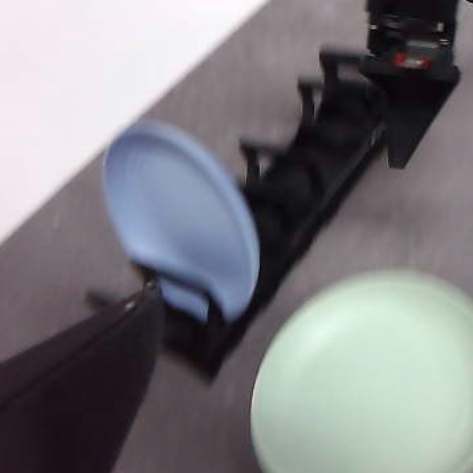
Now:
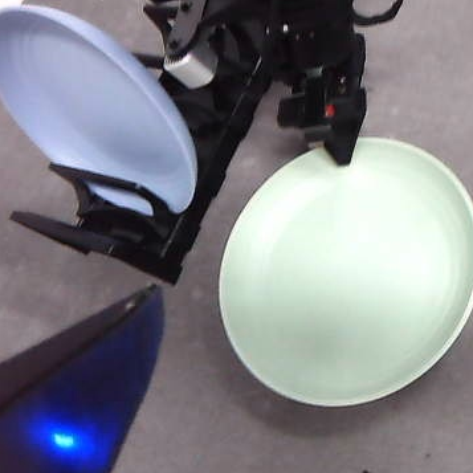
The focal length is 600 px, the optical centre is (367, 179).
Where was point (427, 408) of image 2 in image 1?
out of view
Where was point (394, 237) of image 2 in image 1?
[422, 372]
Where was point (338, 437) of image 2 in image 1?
out of view
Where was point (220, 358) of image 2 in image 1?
[239, 463]
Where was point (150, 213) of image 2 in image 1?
[204, 315]
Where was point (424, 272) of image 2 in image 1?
[446, 409]
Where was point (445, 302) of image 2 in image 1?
[463, 442]
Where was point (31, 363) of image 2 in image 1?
on the gripper
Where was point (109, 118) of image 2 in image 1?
[191, 224]
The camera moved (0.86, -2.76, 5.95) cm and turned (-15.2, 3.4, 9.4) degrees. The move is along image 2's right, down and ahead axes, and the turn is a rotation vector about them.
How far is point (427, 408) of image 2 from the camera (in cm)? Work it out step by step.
Match in image 1: out of view, so can't triangulate
Depth by eye ≈ 39.5 cm
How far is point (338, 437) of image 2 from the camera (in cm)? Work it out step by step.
Match in image 1: out of view, so can't triangulate
Depth by eye ≈ 40.7 cm
